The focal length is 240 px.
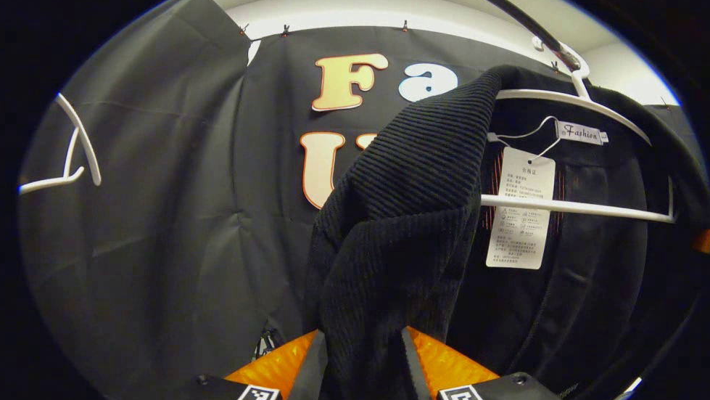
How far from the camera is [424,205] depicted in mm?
98

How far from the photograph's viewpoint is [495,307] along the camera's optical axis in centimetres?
12.3

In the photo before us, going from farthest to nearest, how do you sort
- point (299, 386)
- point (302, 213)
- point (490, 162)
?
point (302, 213) > point (490, 162) > point (299, 386)

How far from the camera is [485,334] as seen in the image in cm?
12.1

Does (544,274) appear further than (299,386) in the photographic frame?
Yes

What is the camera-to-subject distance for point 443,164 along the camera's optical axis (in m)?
0.097

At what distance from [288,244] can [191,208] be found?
17.25 inches

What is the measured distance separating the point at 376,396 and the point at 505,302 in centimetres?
11.3

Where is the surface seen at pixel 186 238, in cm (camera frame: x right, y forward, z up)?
(-54.8, 59.3, -12.0)

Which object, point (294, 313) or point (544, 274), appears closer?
point (544, 274)

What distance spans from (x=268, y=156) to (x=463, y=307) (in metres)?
0.946

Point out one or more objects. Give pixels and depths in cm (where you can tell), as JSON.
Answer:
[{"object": "paper tag", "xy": [521, 215], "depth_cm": 12.3}, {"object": "empty white hanger", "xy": [89, 150]}, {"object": "black ribbed garment", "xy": [394, 252], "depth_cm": 9.8}, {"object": "dark rail", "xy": [507, 6]}]

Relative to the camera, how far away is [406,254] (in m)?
0.098

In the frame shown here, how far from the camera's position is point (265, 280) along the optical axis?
90.8 centimetres

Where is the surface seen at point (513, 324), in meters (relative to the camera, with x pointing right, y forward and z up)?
(0.115, 0.114, -0.098)

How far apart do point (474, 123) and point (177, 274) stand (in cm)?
80.3

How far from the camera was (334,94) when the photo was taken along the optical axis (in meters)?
0.841

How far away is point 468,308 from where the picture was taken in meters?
0.131
